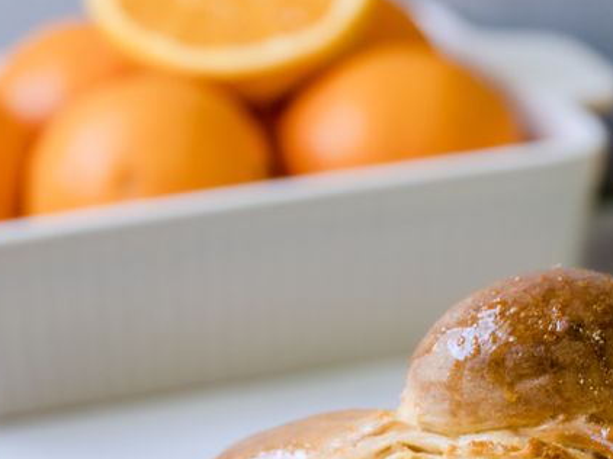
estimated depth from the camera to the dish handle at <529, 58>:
0.983 m
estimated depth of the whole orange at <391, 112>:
0.898 m
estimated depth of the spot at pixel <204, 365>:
0.914 m
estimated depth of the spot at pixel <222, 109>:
0.898 m
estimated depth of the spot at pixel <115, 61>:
0.924 m
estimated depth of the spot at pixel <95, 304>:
0.882 m
